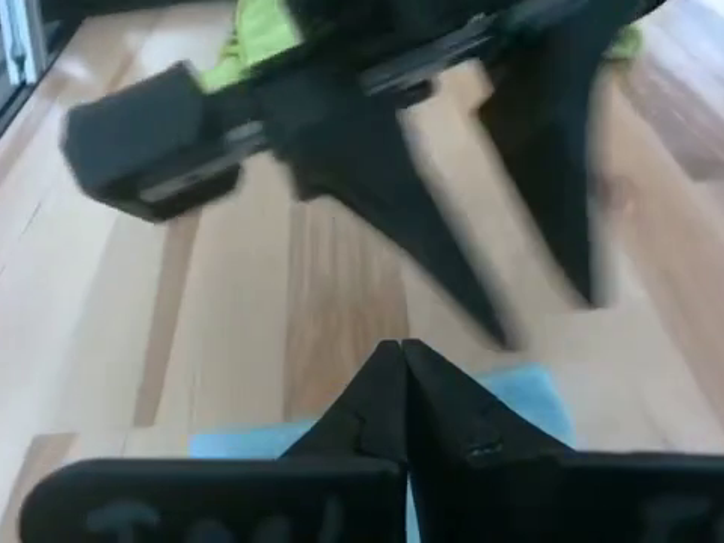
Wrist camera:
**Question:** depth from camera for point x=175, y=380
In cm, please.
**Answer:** approx. 17.3 cm

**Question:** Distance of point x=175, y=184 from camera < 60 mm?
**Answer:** no

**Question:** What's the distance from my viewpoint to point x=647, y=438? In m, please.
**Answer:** approx. 0.146 m

